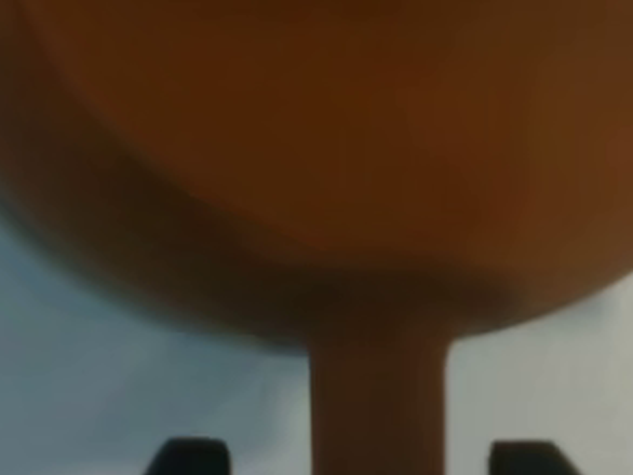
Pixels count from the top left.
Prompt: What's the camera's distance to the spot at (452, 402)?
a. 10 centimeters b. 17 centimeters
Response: b

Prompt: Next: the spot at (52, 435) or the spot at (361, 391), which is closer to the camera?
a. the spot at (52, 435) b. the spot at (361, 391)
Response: b

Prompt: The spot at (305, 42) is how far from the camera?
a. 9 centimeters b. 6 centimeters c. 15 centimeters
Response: a

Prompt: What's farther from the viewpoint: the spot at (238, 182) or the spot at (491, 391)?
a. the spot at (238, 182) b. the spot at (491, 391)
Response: b

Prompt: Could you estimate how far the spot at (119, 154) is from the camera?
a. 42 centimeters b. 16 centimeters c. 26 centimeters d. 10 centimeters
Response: d

